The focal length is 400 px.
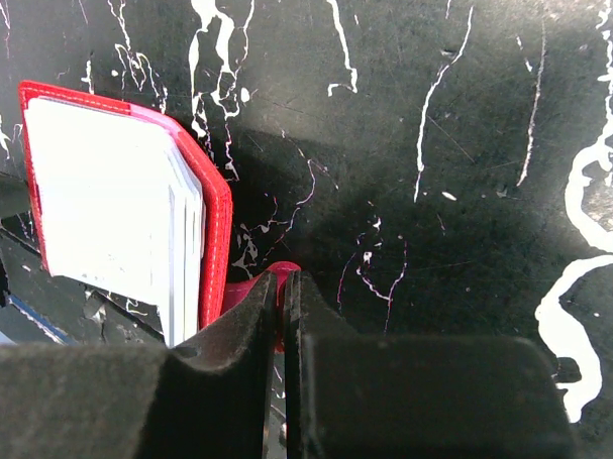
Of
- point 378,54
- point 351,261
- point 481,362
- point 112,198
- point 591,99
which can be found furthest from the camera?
point 112,198

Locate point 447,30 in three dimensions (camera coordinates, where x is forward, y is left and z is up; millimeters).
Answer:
(105, -37, 53)

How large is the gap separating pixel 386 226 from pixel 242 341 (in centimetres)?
7.1

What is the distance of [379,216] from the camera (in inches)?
5.25

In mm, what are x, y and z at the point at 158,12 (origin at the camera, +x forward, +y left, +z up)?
(151, 57, 83)

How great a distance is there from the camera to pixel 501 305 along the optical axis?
0.123m

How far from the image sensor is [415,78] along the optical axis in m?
0.113

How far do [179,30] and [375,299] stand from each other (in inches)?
4.88

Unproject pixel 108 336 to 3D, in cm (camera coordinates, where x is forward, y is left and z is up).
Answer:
(26.9, 13.5, -7.3)

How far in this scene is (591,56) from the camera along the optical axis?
0.092 meters

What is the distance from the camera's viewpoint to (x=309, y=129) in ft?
0.444

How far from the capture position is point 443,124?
113 mm

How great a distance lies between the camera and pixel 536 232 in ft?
0.363

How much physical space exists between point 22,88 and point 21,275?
0.191m

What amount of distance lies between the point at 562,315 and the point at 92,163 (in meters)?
0.190

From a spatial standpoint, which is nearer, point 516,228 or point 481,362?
point 481,362

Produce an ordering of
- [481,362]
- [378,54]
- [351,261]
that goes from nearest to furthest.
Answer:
[481,362], [378,54], [351,261]

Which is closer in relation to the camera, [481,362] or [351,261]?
[481,362]

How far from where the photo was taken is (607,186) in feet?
0.324

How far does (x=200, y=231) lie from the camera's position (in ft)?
0.394

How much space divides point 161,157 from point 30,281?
0.762ft

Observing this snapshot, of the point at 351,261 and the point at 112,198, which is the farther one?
the point at 112,198

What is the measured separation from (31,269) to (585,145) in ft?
1.133
